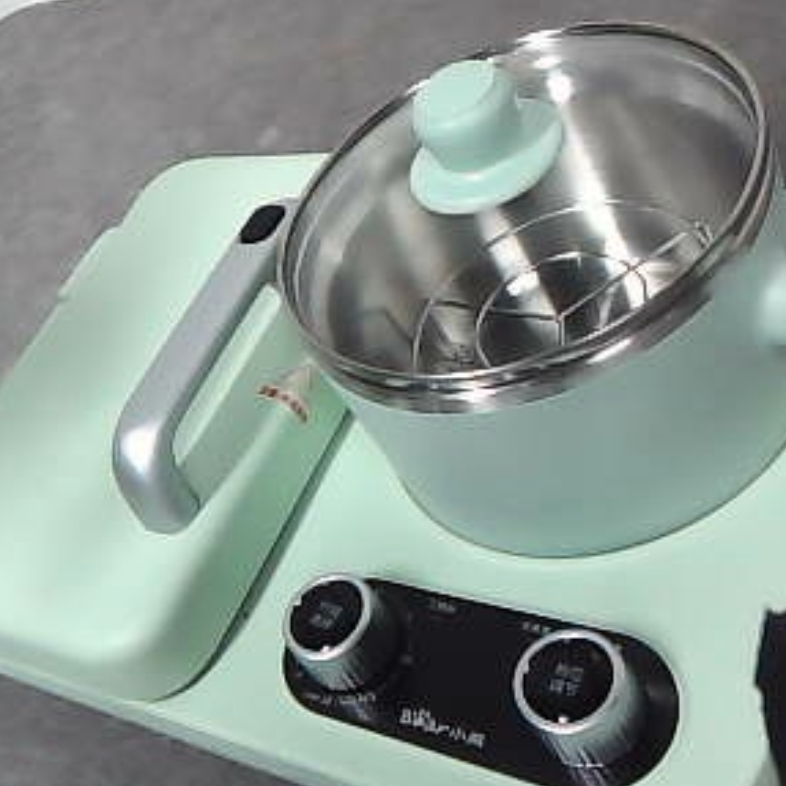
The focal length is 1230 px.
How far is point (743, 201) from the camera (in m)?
0.334
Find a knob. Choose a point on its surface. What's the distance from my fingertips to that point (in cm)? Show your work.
Where the fingertips would meet: at (308, 659), depth ≈ 12.3 cm
Knob: at (340, 628), depth ≈ 39.4 cm
Forward = object depth − fingertip depth = 39.4 − 12.3 = 27.1 cm
Right of the fingertips ≈ 1.3 cm
Down from the fingertips ≈ 5.5 cm
Distance = √(forward² + right² + down²) = √(27.1² + 1.3² + 5.5²) = 27.7 cm
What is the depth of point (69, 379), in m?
0.532
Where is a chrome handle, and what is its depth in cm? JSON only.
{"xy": [157, 491], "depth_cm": 42.7}
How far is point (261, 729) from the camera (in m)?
0.405
